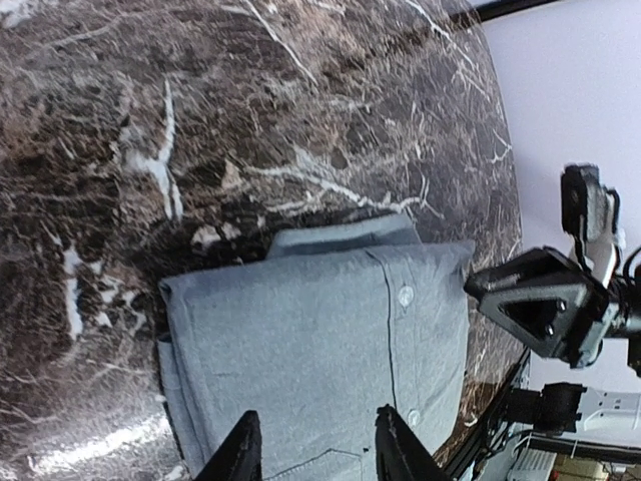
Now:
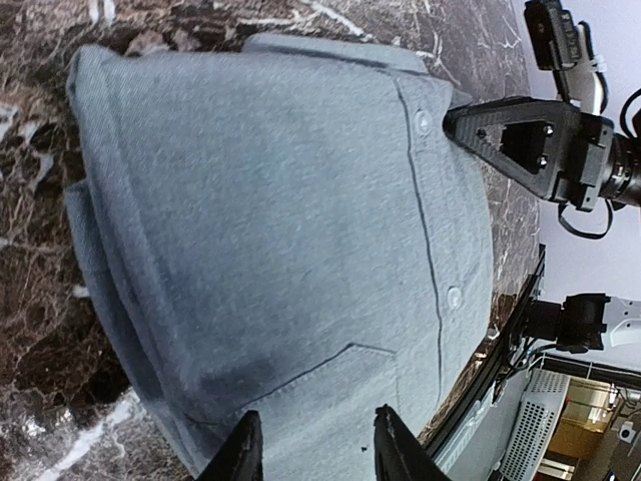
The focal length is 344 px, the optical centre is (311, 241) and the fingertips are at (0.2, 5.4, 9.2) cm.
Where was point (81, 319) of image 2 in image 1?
[159, 414]
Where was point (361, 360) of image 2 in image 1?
[335, 460]
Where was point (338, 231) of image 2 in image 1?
[324, 380]
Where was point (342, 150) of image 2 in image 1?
[329, 331]
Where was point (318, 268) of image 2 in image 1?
[310, 403]
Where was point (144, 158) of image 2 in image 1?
[207, 346]
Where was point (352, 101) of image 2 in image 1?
[342, 297]
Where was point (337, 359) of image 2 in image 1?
[319, 458]
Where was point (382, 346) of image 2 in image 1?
[351, 451]
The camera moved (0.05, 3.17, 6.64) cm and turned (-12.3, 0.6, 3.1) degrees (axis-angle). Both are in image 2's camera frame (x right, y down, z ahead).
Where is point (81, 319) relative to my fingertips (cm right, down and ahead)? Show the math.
In image 1: (159, 414)
Lens distortion: too large to triangulate
Depth ≈ 9.0 cm
Right of the camera ≈ -7.3 cm
Down from the camera ≈ 2.4 cm
Offset = (right, down, depth) - fingertips = (-7.3, 2.4, 9.0) - (0.2, 5.4, 9.2) = (-7.5, -3.0, -0.2) cm
Between the fingers? no
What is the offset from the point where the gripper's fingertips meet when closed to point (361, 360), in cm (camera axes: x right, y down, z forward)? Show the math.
In image 1: (335, 460)
Lens distortion: too large to triangulate
Depth ≈ 12.5 cm
Right of the camera ≈ 1.9 cm
Down from the camera ≈ 4.5 cm
Offset = (right, down, depth) - fingertips = (1.9, 4.5, 12.5) - (0.2, 5.4, 9.2) = (1.7, -0.9, 3.3) cm
Between the fingers? no
